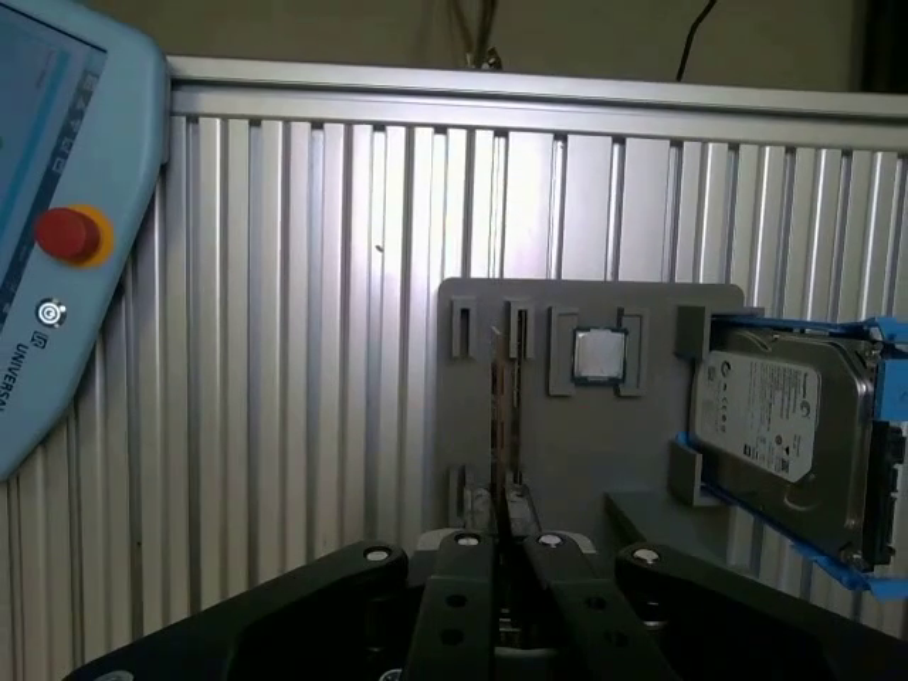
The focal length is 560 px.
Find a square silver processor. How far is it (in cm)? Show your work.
Location: (598, 348)
Edge pixels: (599, 328), (599, 382)
Apparent span = 382 - 328 = 54 px
True span ~ 3.5 cm
Distance = focal length * true span / apparent span = 560 * 3.5 / 54 = 36.3 cm
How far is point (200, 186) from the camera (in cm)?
36.0
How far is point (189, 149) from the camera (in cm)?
36.0
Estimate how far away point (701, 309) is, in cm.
33.9
